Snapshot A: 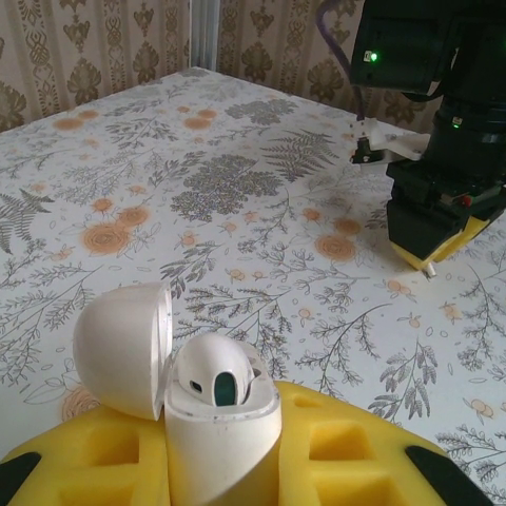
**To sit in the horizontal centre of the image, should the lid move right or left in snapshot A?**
right

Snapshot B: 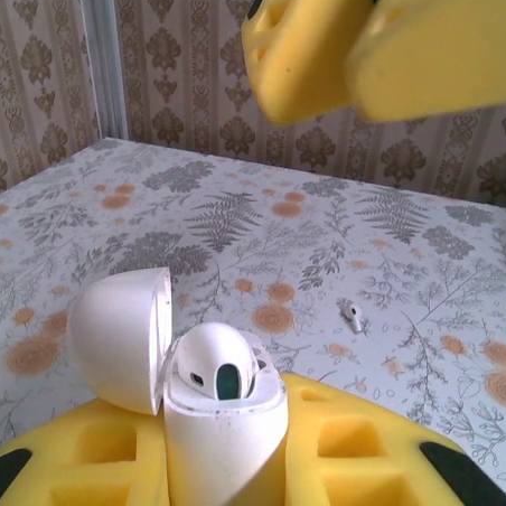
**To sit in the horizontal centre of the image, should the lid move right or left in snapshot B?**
right

